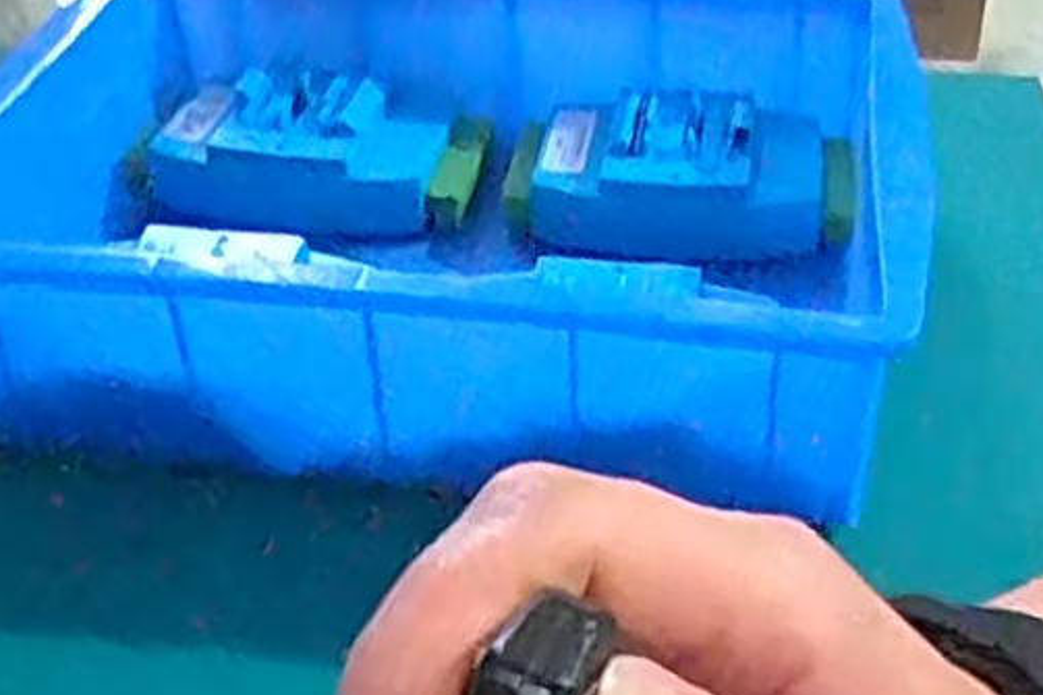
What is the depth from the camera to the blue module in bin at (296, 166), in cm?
50.2
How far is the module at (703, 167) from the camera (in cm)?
50.4
